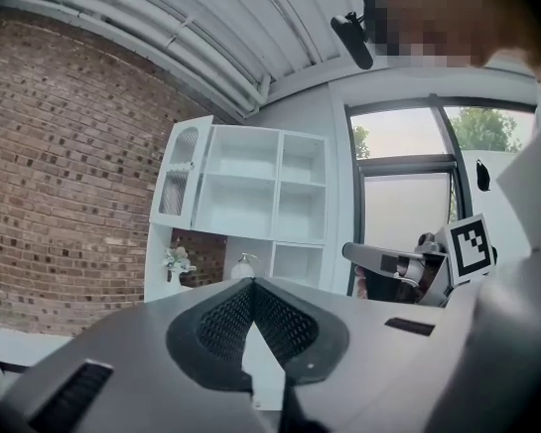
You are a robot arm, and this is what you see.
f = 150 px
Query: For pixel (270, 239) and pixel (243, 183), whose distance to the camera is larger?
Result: pixel (243, 183)
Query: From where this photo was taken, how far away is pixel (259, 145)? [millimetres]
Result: 971
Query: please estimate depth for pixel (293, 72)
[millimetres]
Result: 1179
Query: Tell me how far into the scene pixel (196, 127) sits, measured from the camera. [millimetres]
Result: 738
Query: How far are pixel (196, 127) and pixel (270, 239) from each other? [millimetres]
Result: 782
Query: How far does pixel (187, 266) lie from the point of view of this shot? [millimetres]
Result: 867
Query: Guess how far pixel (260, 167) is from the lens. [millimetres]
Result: 1025
